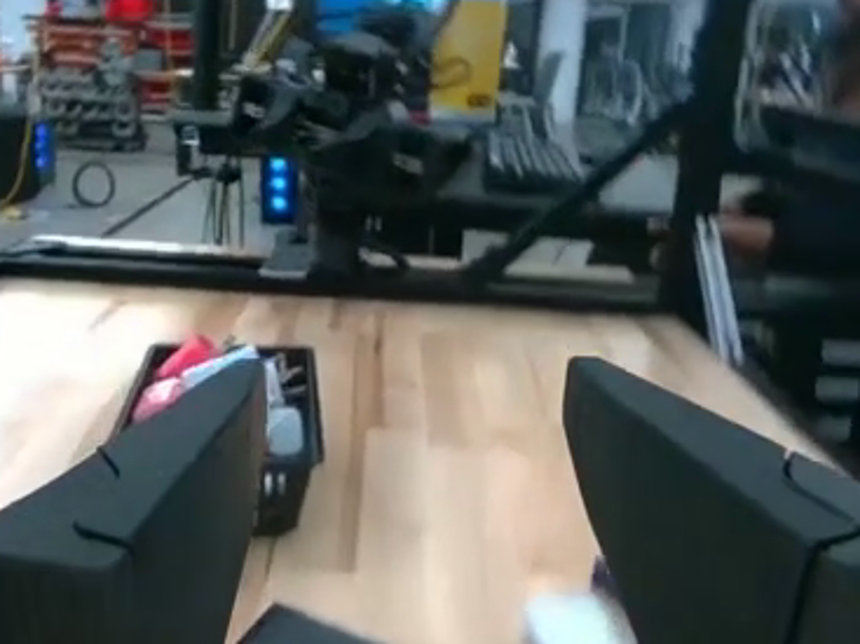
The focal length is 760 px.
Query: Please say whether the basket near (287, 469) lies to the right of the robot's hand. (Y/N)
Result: N
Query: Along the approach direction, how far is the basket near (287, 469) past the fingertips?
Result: Looks like 9.0 inches.
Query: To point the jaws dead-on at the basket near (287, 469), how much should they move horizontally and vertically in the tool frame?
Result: It's 1.7 inches to the left and 7.1 inches down in the gripper's frame.
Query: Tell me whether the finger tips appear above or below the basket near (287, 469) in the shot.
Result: The finger tips appear above the basket near (287, 469) in the shot.
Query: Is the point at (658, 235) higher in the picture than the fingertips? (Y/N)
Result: Y.
